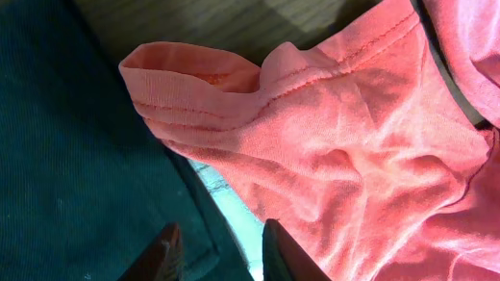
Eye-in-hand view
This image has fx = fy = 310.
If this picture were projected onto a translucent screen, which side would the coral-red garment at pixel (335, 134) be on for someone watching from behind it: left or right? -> left
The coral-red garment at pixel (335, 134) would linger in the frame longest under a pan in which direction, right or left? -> right
